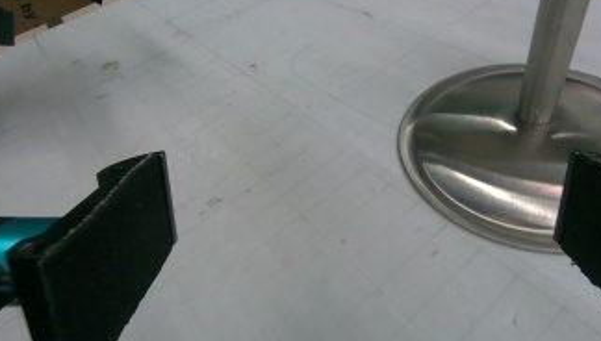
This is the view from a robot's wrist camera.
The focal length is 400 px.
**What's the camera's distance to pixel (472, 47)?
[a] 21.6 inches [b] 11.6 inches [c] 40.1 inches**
[b] 11.6 inches

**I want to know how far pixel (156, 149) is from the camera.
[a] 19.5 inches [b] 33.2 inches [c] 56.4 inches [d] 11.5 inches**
[d] 11.5 inches

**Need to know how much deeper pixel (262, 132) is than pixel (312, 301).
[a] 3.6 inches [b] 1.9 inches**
[a] 3.6 inches

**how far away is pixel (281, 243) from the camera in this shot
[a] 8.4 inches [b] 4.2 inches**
[a] 8.4 inches

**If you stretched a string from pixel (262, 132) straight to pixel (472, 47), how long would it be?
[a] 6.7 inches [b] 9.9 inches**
[a] 6.7 inches

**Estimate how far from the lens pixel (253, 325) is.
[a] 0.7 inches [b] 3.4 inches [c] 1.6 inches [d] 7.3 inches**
[d] 7.3 inches

